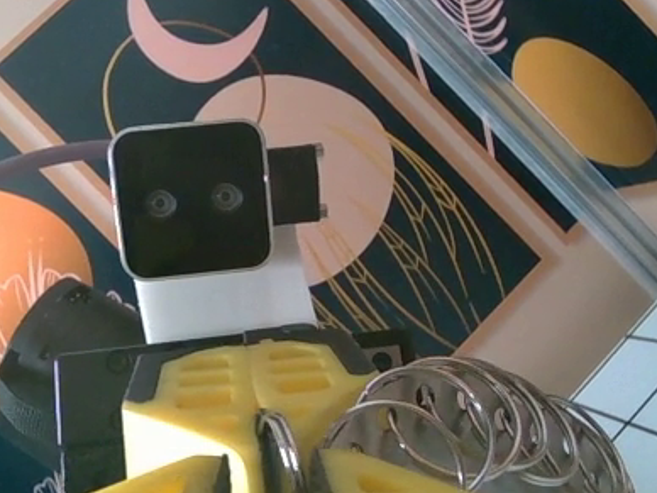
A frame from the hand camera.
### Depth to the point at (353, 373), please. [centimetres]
14.2 cm

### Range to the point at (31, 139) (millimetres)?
721 mm

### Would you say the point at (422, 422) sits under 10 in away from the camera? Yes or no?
yes

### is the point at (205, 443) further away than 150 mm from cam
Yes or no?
no

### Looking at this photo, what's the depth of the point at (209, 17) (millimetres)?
768 mm

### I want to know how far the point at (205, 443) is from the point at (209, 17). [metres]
0.734 m

